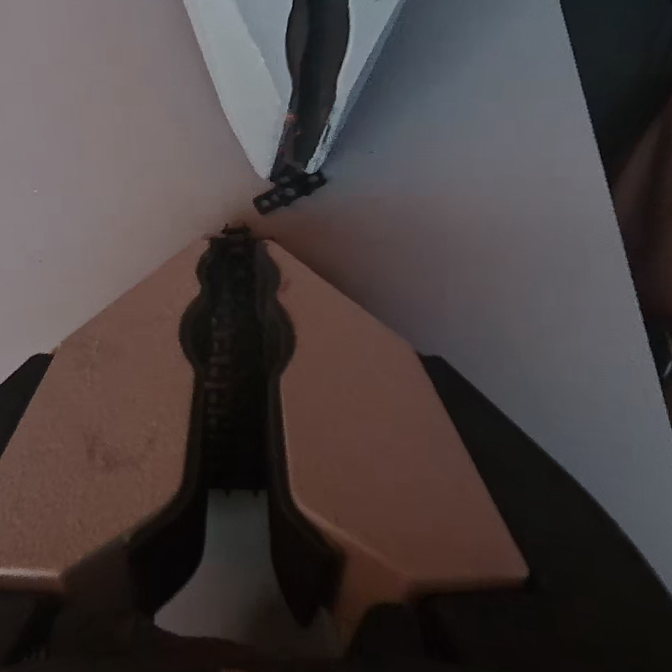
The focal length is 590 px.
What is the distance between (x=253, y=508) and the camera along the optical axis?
14.4 centimetres

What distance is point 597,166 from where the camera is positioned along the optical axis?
0.187 metres

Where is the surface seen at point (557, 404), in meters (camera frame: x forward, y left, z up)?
(0.170, -0.056, -0.017)

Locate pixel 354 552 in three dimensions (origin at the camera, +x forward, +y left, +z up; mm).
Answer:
(69, -1, -24)

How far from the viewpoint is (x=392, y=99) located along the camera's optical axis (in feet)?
0.572

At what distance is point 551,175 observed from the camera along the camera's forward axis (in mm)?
183

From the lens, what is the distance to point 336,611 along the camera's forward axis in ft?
0.251

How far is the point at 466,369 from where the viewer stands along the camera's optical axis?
165 mm

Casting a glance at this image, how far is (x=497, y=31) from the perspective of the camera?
0.616 ft

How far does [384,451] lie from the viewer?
8.2 cm

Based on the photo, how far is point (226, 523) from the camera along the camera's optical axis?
142 mm
